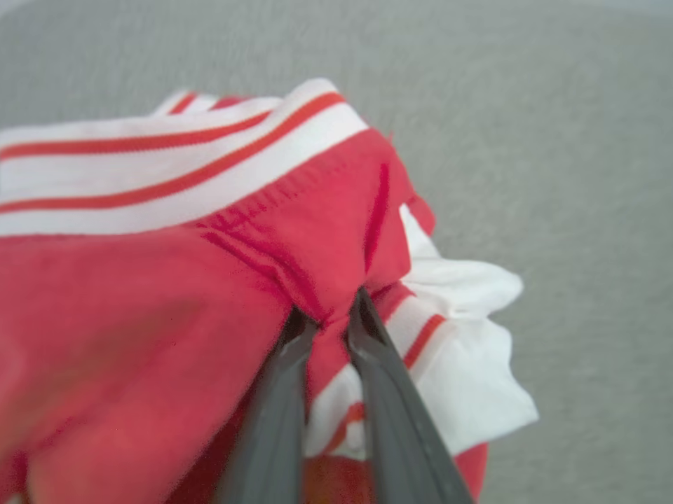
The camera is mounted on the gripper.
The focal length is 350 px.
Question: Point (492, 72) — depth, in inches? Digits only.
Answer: 9.0

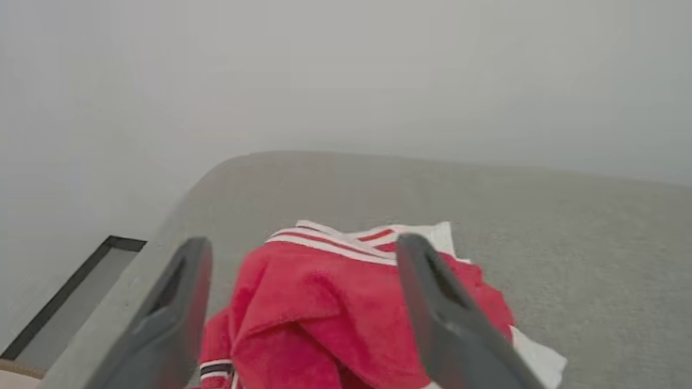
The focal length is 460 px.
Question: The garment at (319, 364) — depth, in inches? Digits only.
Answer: 8.1

